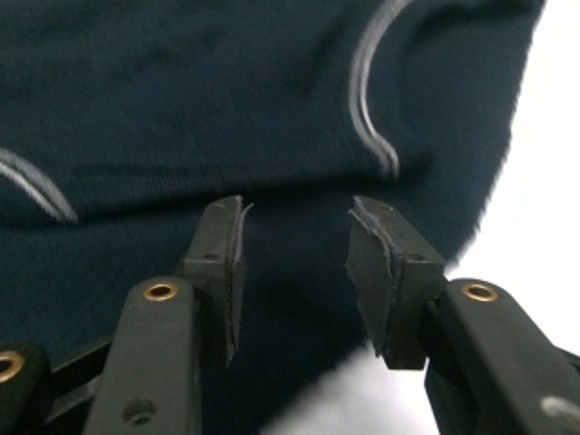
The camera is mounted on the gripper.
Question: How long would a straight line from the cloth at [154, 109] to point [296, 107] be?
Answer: They're about 6.1 centimeters apart.

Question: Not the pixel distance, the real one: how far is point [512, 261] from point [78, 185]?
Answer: They're about 15.9 centimeters apart.

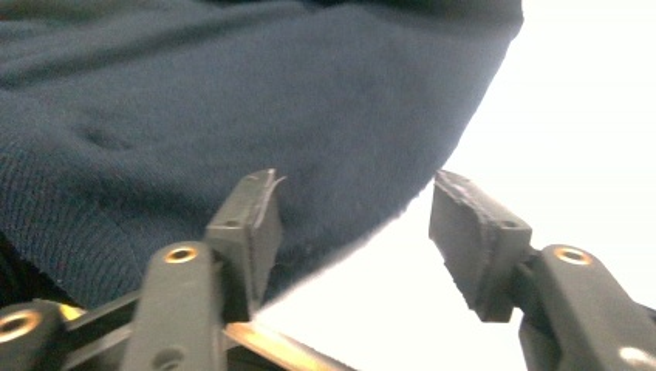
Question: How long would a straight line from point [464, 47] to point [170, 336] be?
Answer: They're about 24.2 centimeters apart.

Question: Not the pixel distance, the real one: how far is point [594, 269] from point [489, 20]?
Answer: They're about 22.2 centimeters apart.

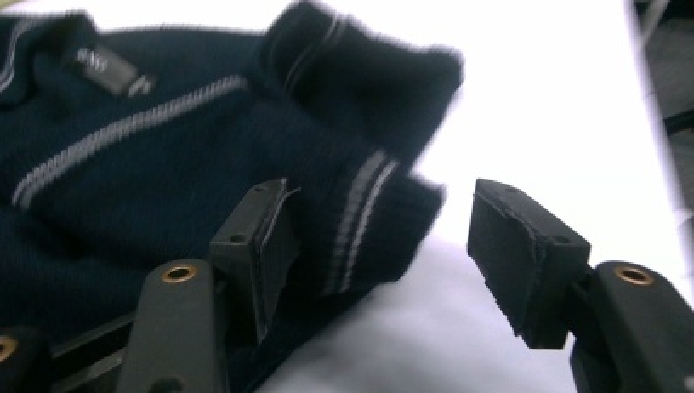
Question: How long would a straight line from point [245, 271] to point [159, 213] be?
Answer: They're about 11.7 centimeters apart.

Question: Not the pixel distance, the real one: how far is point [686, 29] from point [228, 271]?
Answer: They're about 230.2 centimeters apart.

